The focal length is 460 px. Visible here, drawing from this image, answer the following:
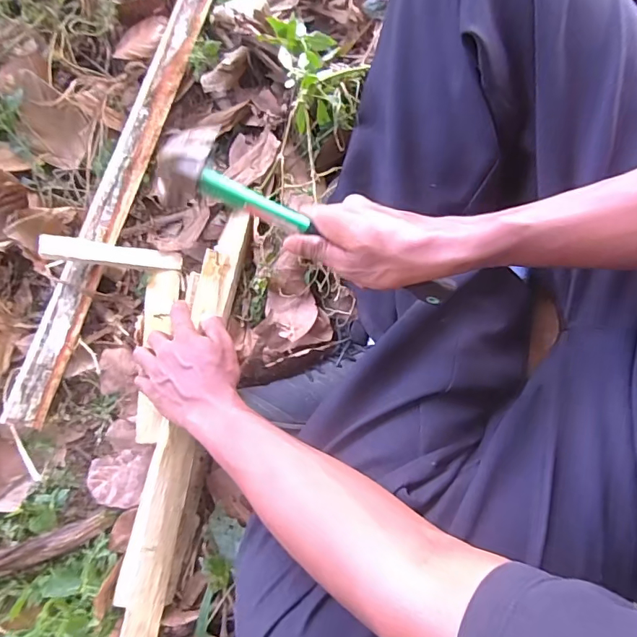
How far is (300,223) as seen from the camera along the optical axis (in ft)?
1.235

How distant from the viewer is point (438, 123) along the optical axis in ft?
1.383

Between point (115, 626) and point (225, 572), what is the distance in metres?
0.118

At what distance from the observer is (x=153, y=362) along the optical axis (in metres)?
0.479

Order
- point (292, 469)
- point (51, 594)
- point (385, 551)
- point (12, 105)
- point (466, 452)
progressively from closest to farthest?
point (385, 551) → point (292, 469) → point (466, 452) → point (51, 594) → point (12, 105)

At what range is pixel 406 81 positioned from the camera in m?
0.428

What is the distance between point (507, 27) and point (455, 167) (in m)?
0.113

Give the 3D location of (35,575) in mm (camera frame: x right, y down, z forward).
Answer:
(-303, 275, 496)

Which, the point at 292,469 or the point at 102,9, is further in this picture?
the point at 102,9

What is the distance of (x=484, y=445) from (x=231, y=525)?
0.889ft

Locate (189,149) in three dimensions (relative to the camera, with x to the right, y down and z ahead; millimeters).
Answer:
(-90, -117, 323)

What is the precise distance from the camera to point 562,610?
19.5 cm

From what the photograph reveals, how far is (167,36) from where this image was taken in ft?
1.969

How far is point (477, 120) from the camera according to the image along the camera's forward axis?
410mm

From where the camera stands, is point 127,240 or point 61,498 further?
point 127,240

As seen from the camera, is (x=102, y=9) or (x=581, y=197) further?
(x=102, y=9)

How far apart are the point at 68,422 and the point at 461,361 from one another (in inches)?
17.55

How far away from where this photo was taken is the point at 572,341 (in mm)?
419

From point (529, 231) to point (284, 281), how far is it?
28.0cm

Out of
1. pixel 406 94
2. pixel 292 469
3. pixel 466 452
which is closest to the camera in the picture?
pixel 292 469

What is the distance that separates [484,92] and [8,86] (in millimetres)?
546

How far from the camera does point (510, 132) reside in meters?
0.408

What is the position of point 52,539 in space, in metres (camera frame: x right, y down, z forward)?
(-0.283, 0.235, 0.492)
